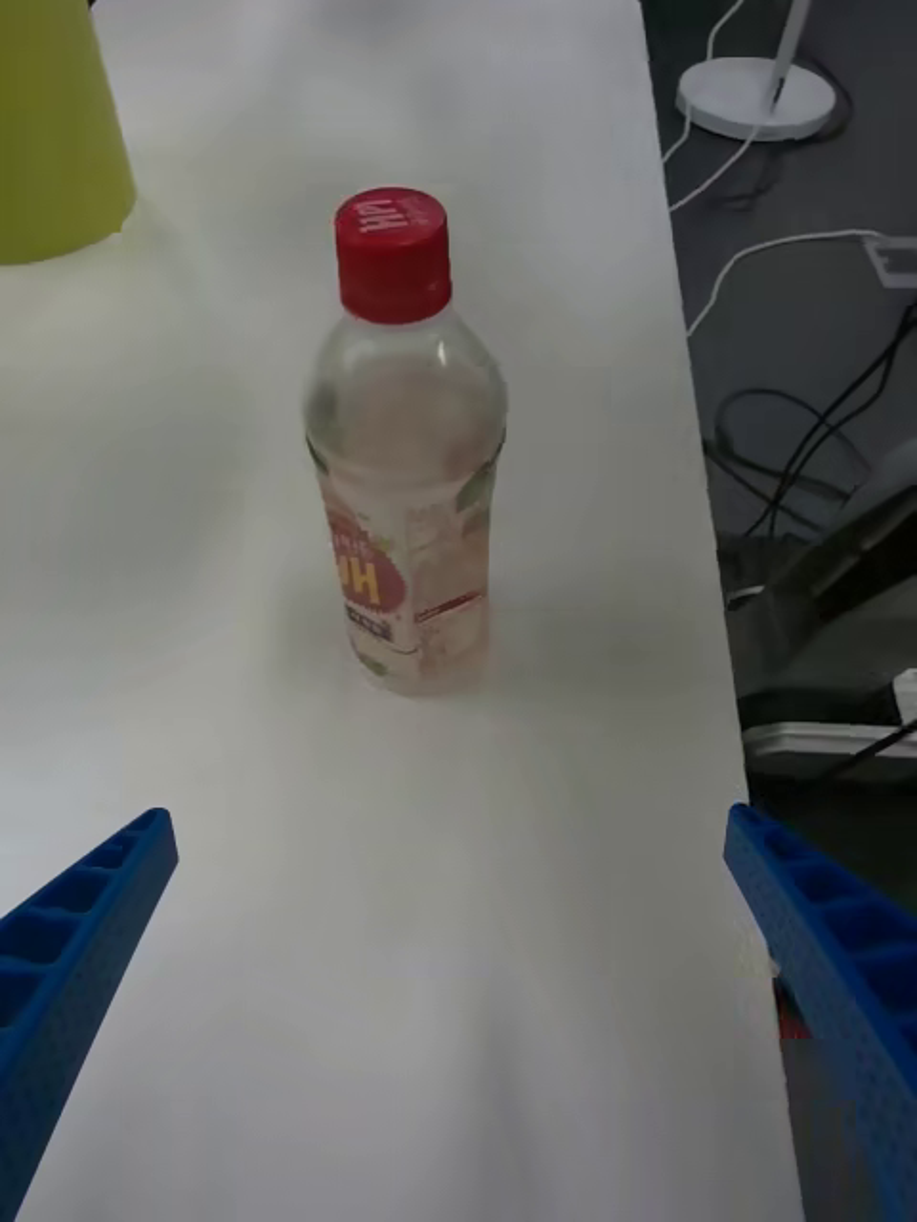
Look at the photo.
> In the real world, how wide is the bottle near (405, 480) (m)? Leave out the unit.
0.063
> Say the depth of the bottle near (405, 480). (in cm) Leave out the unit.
23.3
